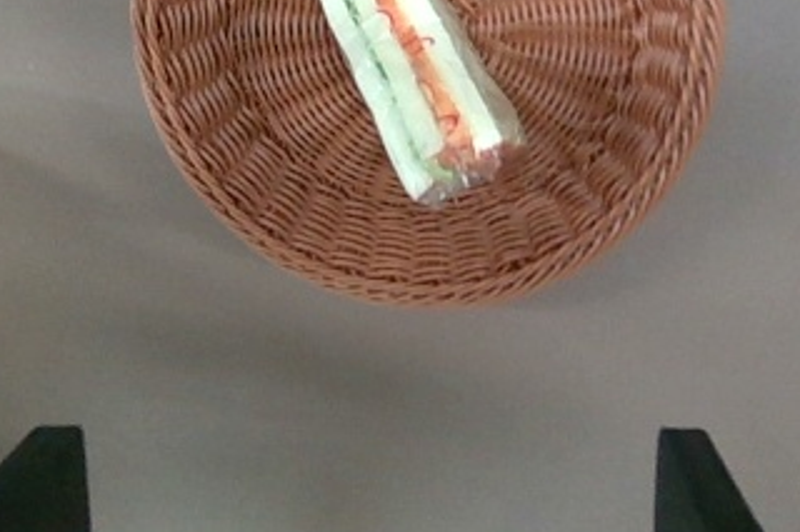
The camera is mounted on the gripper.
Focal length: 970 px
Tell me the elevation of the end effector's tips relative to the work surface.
The tips are 15 inches up.

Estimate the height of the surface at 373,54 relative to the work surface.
Its height is 3 inches.

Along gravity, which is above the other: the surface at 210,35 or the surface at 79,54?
It's the surface at 210,35.

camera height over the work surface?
It's 21 inches up.

